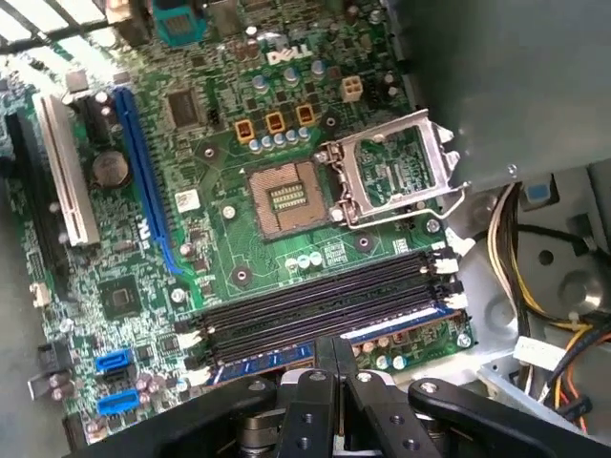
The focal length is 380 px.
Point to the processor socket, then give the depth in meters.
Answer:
[282, 195], 0.223 meters

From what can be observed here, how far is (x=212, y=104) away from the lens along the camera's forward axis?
224 millimetres

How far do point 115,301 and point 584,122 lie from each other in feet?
0.774

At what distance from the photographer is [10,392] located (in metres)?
0.188

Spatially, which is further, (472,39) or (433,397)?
(472,39)

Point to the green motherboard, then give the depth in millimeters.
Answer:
(221,239), 222 millimeters

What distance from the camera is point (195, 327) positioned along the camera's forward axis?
8.11 inches

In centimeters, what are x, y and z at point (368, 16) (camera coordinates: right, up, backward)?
(3.8, 13.2, -22.7)

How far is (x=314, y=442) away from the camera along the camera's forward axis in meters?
0.078

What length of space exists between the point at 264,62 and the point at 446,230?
15.2 centimetres

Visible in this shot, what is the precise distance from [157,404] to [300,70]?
21.5 cm

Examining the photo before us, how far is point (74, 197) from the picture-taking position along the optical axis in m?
0.205

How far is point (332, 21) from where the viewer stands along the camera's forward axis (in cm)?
22.6

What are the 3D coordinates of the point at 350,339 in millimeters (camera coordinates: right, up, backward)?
(23, -54, -192)

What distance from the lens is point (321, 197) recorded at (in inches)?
8.73

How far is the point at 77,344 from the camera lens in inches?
8.60

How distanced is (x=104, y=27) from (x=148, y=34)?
2.8 cm
